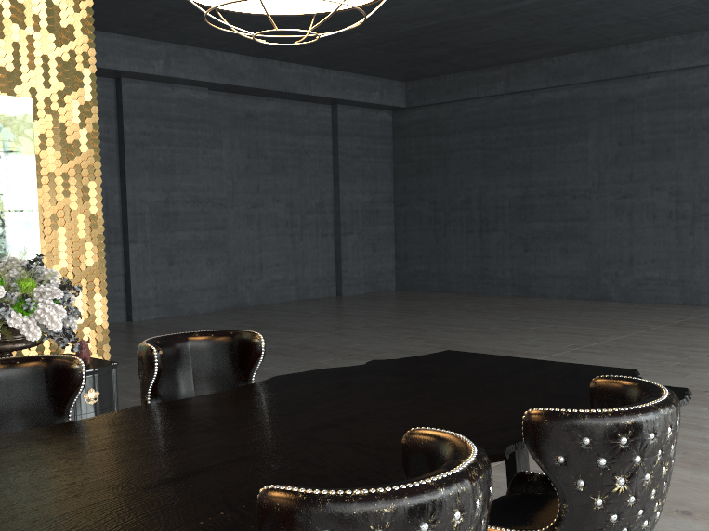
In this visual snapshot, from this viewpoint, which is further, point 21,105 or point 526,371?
point 21,105

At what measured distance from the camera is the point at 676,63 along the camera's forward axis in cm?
1320

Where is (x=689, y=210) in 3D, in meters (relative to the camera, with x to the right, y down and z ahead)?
(5.44, -0.89, 13.33)

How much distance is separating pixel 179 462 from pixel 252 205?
13.1m

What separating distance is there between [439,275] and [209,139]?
5.57m

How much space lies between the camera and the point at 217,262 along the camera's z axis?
14.5 metres

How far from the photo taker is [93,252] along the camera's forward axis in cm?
536

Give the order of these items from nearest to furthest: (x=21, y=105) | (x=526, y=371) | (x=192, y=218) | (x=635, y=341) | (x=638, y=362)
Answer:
(x=526, y=371) < (x=21, y=105) < (x=638, y=362) < (x=635, y=341) < (x=192, y=218)

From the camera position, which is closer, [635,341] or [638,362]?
[638,362]

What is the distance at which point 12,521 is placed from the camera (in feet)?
5.54

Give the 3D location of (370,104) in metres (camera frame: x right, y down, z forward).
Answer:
(0.32, -3.20, 16.47)

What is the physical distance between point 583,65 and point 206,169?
6717 millimetres

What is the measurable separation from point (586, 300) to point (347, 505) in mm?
14022

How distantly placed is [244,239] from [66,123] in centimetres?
972

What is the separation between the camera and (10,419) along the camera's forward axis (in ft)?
8.77

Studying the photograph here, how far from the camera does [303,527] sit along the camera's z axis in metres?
1.28

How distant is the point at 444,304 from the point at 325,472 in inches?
503

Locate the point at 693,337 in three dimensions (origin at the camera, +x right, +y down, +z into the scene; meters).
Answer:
(4.14, 0.88, 9.99)

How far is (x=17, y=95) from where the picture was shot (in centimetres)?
498

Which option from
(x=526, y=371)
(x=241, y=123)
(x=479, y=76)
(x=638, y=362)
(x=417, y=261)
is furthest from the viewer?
(x=417, y=261)

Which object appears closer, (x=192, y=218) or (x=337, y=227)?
(x=192, y=218)

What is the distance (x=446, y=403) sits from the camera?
2665 mm

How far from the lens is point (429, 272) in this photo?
56.0ft
